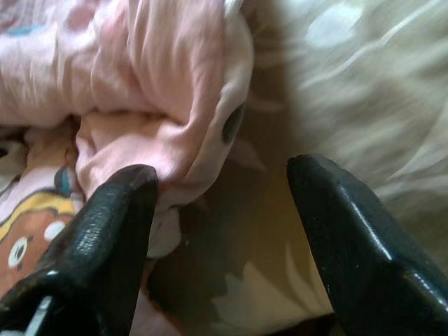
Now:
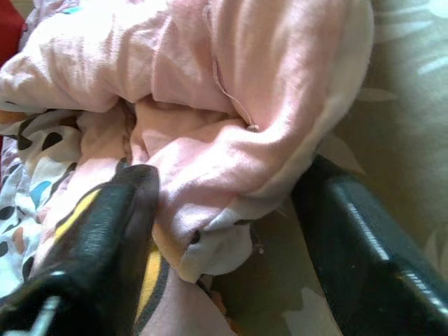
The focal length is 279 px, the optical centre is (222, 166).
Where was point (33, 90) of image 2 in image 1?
out of view
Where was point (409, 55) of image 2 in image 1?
[294, 75]
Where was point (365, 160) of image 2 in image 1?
[264, 159]
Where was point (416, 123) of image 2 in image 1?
[299, 127]
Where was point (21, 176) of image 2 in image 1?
out of view
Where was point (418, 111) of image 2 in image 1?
[300, 118]
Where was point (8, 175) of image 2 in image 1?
out of view
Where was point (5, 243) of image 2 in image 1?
out of view
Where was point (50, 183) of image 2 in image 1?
out of view
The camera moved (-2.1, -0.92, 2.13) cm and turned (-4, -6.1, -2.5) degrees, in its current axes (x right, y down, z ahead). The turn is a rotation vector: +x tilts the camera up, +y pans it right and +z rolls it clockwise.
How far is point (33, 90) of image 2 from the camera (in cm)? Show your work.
Same point in image 1: out of view, so can't triangulate
Estimated depth ≈ 16.7 cm
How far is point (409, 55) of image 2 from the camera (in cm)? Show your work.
Same point in image 1: (294, 75)
Lens distortion: small
Without the rotation = (294, 75) rotated by (4, 6.1, 2.5) degrees = (334, 53)
Disparity in x = 334 − 409 = -75 px
Pixels from centre = 334 − 222 = 112 px
Depth = (focal length × move right − pixels from centre × move ahead) / disparity = (279 × (-2.1) − 112 × 2.13) / (-75) = (-585.9 − 238.56) / (-75) = -824.46 / (-75) = 11.0 cm
